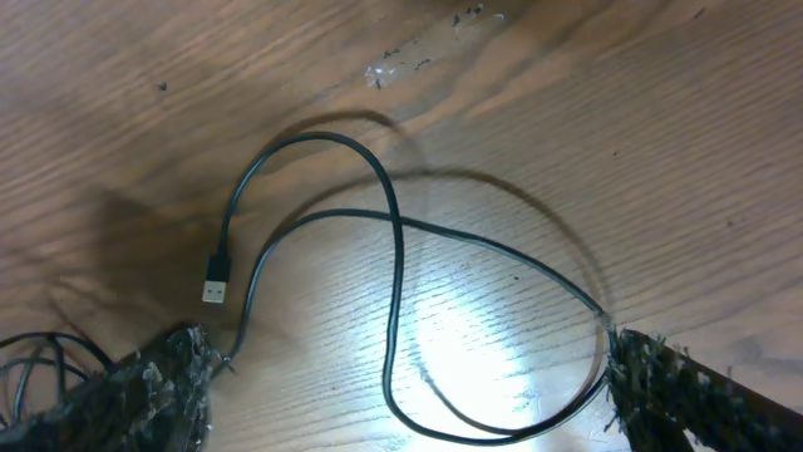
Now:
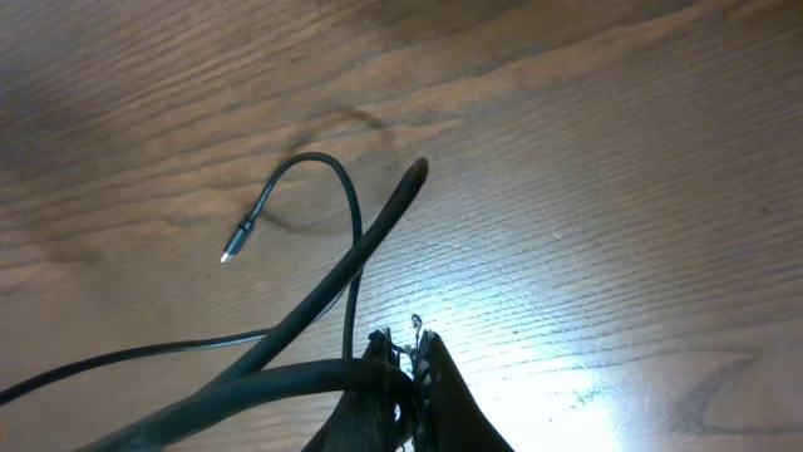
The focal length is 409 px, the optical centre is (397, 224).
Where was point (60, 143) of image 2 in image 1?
out of view
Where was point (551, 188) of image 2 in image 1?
[343, 266]
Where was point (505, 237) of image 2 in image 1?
[312, 309]
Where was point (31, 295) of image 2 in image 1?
out of view
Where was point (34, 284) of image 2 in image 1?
out of view
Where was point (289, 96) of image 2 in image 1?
[116, 194]
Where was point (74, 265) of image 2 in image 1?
out of view
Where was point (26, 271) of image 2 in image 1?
out of view
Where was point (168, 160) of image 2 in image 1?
[21, 252]
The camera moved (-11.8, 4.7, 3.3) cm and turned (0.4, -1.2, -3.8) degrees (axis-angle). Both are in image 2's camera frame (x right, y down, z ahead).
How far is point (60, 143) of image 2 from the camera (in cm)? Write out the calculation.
Same point in image 1: out of view, so can't triangulate
Depth ≈ 28.0 cm
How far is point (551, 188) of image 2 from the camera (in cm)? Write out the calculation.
Same point in image 1: (343, 266)
Lens distortion: small
Without the rotation = (343, 266) rotated by (-0.4, 1.2, 3.8) degrees = (349, 265)
Parallax in x = 349 - 551 = -202 px
Pixels from centre = 349 - 397 = -48 px
Depth = (focal length * move right - pixels from centre * move ahead) / parallax = (409 * (-11.8) - (-48) * 3.3) / (-202) = (-4826.2 - (-158.4)) / (-202) = -4667.8 / (-202) = 23.1 cm
